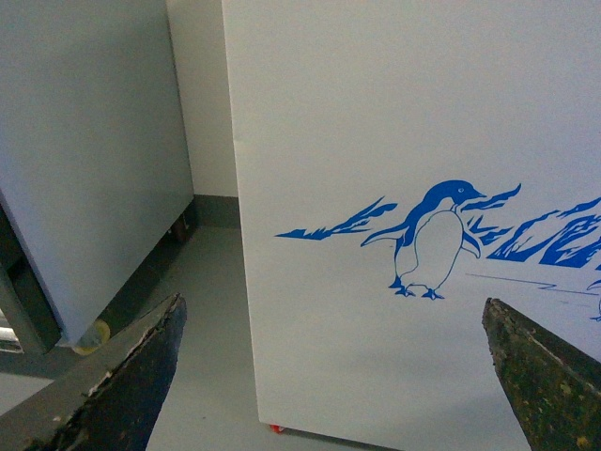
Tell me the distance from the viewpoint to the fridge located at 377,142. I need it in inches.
approximately 12.4in

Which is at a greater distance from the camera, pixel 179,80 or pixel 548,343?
pixel 179,80

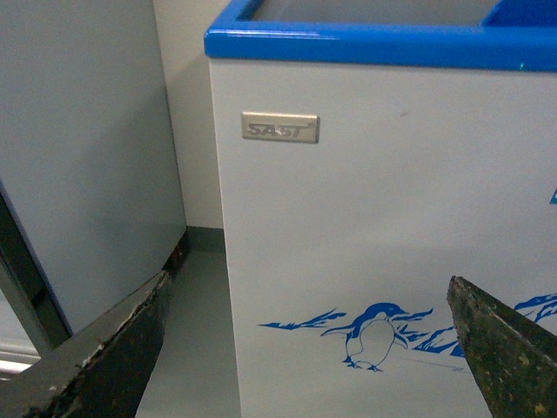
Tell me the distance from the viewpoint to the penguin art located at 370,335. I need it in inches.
approximately 16.8in

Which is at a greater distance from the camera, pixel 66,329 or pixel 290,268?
pixel 66,329

